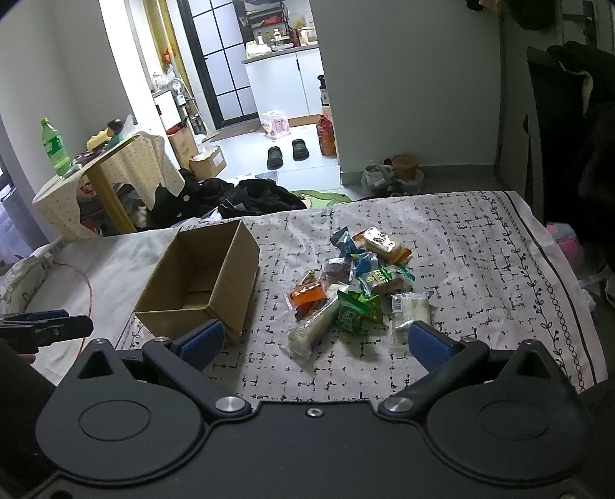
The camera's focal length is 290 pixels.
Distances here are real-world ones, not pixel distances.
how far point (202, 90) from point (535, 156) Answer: Roughly 3.356 metres.
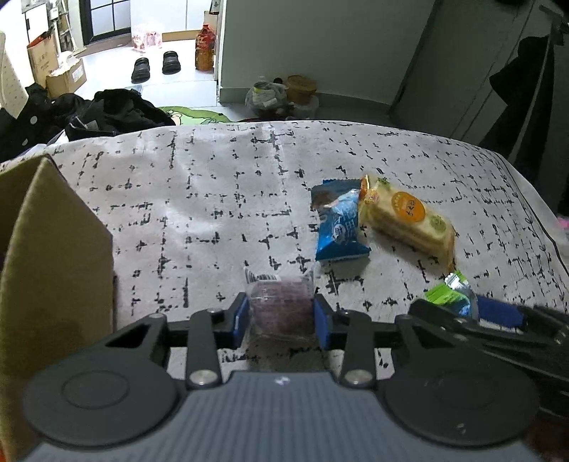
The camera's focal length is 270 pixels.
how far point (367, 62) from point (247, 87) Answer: Roughly 0.593 metres.
